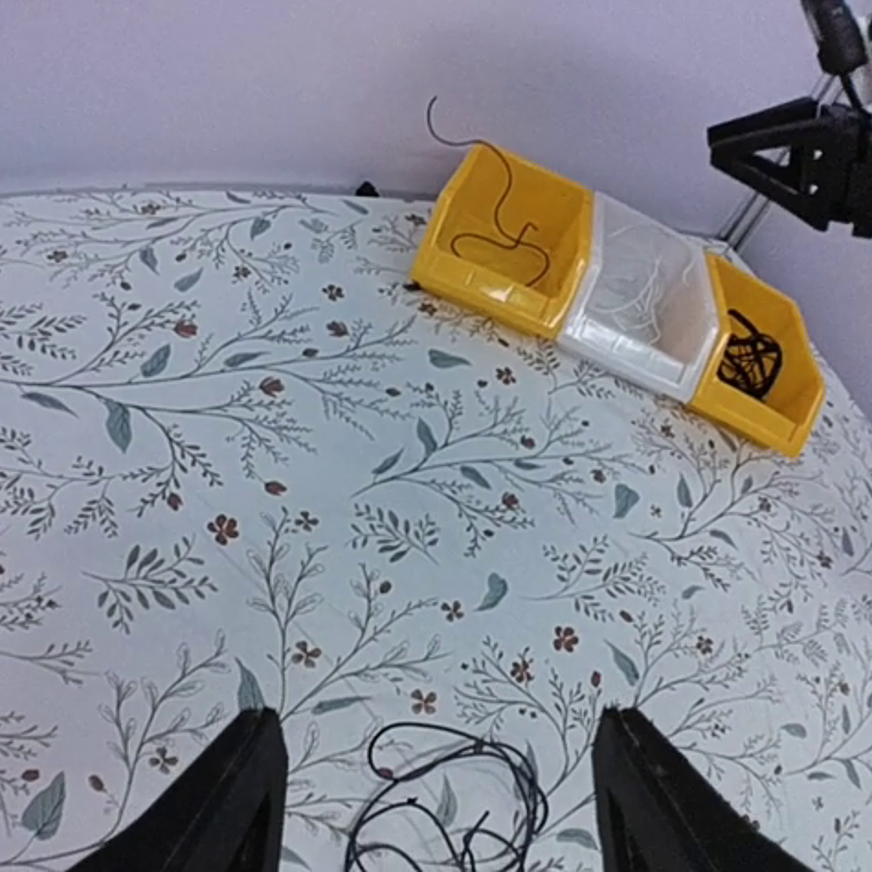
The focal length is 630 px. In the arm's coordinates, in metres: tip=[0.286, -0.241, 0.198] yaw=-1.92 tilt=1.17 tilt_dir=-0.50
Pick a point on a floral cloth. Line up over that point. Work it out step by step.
Floral cloth: pixel (193, 469)
Spot straight below the gripper: (289, 811)
Offset right in the picture ≈ -0.073 m
Offset up in the picture ≈ 0.172 m
Picture right, in the arm's axes = (cos(yaw), sin(yaw)) = (cos(-1.92), sin(-1.92)) = (-0.342, -0.940)
Picture up, in the arm's axes = (-sin(yaw), cos(yaw)) = (0.940, -0.342)
Move = offset right × picture right + offset up × picture up = -0.073 × (-0.342, -0.940) + 0.172 × (0.940, -0.342) = (0.187, 0.010) m
New position = tip + move = (0.286, -0.241) + (0.187, 0.010) = (0.473, -0.231) m
Length of the move = √(0.187² + 0.010²) = 0.187 m
Lined up before moving (within 0.02 m)? 0.187 ≥ 0.02, so no
